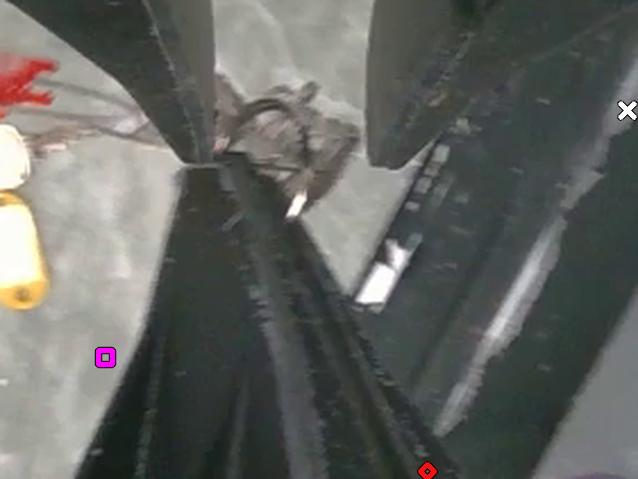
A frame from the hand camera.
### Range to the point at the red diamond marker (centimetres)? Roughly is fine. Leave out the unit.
12

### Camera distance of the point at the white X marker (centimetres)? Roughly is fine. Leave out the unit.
44

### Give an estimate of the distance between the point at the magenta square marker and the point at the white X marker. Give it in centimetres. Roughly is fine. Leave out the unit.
25

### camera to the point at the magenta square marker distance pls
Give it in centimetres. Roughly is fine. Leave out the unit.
41

